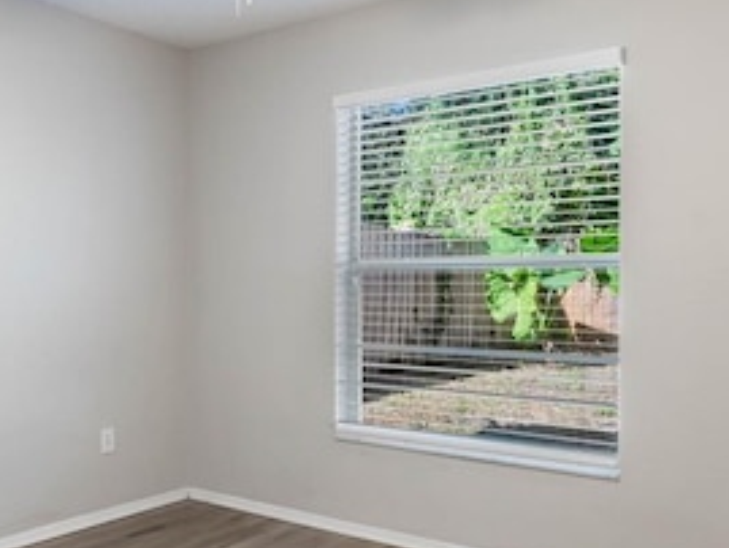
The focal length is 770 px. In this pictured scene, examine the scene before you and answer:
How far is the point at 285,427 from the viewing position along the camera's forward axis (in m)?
3.89

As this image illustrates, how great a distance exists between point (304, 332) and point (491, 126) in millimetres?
1355

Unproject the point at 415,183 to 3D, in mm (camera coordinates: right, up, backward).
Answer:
(241, 413, -3565)

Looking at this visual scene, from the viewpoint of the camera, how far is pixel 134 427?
4.00 metres

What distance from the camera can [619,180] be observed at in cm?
294

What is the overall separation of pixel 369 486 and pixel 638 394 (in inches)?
52.9

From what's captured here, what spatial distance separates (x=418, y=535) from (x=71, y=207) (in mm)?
2243

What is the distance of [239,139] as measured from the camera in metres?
4.11

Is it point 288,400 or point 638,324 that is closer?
point 638,324

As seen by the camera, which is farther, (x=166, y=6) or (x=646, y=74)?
(x=166, y=6)

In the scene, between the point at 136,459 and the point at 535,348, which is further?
the point at 136,459

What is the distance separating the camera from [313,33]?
12.6 ft

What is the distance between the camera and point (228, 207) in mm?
4159

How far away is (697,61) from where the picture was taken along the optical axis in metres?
2.76

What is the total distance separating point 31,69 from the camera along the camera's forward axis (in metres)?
3.60

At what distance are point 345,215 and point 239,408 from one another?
1.18m

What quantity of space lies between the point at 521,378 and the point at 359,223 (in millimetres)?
1106

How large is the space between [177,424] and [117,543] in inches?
32.9

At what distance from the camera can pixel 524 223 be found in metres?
3.22

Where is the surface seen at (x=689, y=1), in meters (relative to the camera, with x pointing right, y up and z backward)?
(1.17, 0.98, -2.78)

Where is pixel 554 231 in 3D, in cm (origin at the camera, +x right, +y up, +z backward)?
(78, 17, -314)
